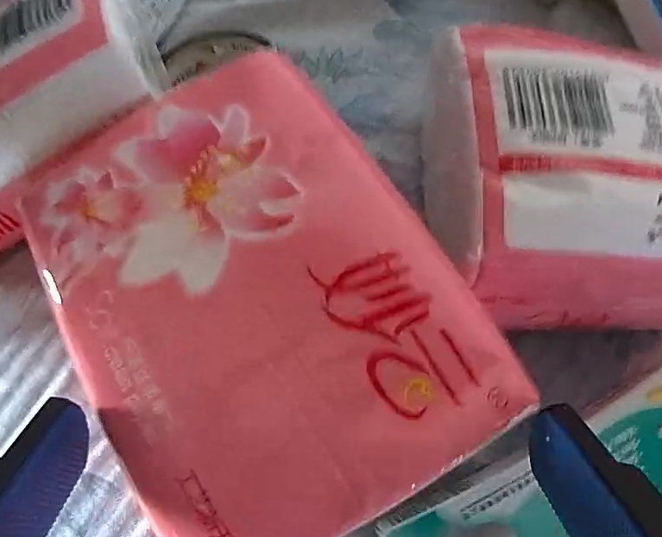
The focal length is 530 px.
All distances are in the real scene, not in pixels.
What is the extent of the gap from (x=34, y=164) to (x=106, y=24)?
44 millimetres

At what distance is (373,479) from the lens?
0.098m

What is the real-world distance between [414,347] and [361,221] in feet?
0.099

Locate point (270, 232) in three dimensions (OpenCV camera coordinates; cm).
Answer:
(-1.3, -0.8, 11.7)

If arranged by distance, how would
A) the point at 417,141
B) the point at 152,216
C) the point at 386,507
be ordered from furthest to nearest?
the point at 417,141 > the point at 152,216 > the point at 386,507

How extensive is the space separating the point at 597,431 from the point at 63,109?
17.2 cm

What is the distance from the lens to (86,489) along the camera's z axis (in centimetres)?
14.3

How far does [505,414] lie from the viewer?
0.330ft

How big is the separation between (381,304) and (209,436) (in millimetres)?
45

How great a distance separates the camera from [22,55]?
12.3cm

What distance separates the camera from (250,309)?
0.111m

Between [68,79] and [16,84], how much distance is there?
0.055 ft

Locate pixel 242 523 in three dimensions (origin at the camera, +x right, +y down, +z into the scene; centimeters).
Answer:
(-1.7, 5.2, 9.7)

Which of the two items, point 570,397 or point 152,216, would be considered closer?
point 152,216

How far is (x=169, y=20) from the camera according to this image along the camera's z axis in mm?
204

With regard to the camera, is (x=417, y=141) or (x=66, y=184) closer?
(x=66, y=184)

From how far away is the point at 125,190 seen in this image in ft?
0.401

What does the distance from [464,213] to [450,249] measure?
0.014 m

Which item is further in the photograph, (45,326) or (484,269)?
(45,326)

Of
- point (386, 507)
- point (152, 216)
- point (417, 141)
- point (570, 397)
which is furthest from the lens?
point (417, 141)

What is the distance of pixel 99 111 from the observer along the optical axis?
0.128 meters

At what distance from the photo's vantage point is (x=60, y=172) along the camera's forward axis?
127 millimetres

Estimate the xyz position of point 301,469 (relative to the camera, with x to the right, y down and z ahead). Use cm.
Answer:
(-0.5, 4.0, 10.0)
